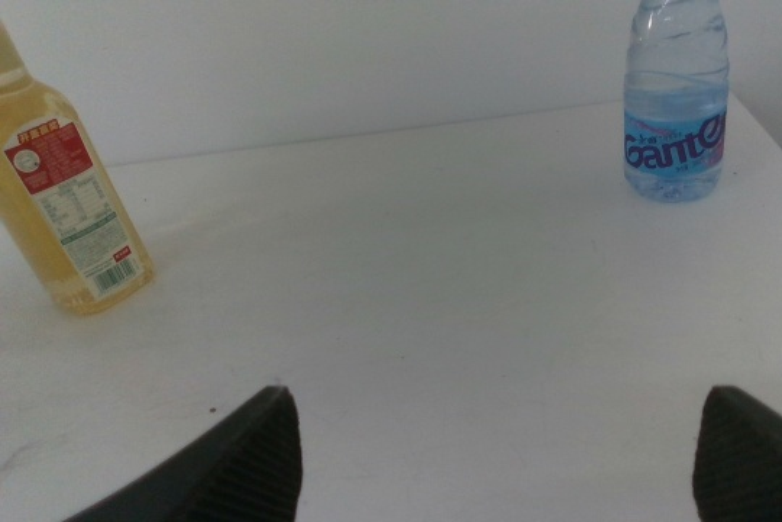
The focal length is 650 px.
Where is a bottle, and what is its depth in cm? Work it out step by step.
Pixel: (677, 51)
Edges: (624, 100), (726, 100)
Span in pixels = 726 - 624 = 102 px
Physical span ≈ 6.3 cm
Distance from the camera = focal length × physical span / span in pixels = 650 × 6.3 / 102 = 40.1 cm
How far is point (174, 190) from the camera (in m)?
0.574
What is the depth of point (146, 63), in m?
0.592
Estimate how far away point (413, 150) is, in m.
0.579
